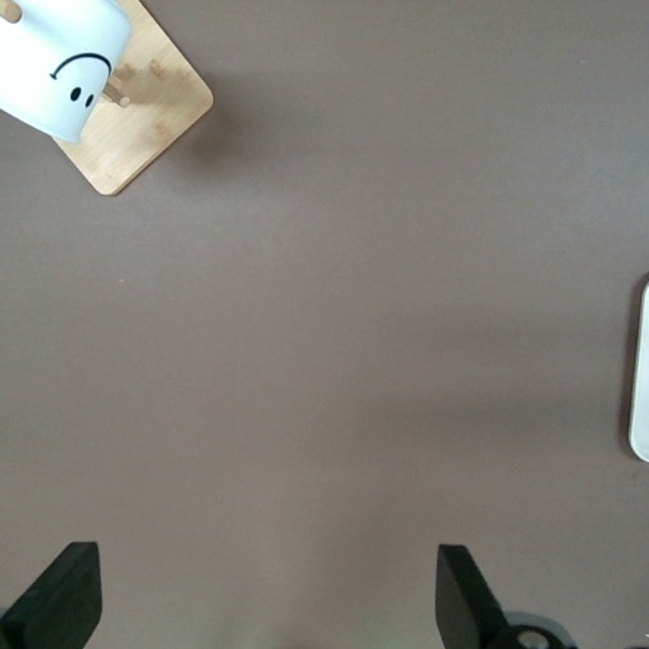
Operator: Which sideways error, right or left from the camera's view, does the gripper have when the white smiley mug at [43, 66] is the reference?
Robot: Right.
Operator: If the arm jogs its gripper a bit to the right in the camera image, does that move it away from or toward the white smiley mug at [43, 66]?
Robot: Away from.
